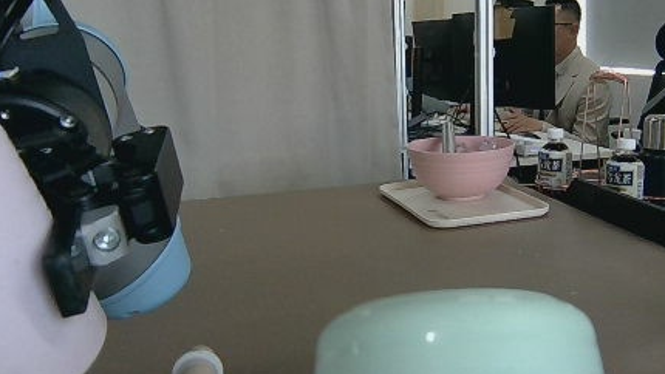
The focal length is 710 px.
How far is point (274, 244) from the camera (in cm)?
105.8
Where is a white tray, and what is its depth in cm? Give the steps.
Pixel: (506, 203)
Edge pixels: (396, 203), (547, 208)
Span in pixels = √((547 − 396)² + (208 − 203)²) = 151 px
True span ≈ 25.8 cm
Depth = focal length × true span / span in pixels = 710 × 25.8 / 151 = 121.3 cm
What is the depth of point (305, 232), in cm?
111.9
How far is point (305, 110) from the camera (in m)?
1.969
